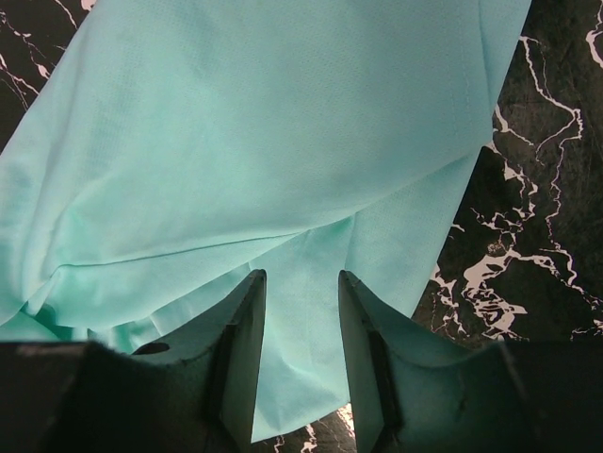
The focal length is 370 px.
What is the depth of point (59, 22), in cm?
20.2
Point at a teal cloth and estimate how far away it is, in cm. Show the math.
Position in the image: (203, 142)
Endpoints: (47, 83), (443, 240)
Span in the image = √((443 - 47)² + (240 - 83)²) = 426 px
Real span ≈ 22.8 cm
Depth = focal length · real span / span in the image = 370 · 22.8 / 426 = 19.8 cm
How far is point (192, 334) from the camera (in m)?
0.084
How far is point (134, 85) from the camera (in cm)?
18.3
